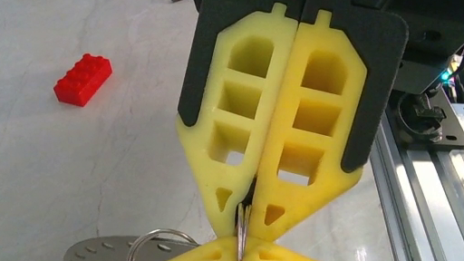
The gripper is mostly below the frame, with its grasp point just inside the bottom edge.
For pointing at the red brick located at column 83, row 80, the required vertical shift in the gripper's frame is down.
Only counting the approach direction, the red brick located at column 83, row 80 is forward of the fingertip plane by 29.5 centimetres.
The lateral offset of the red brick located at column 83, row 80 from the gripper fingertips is 16.5 centimetres to the left.
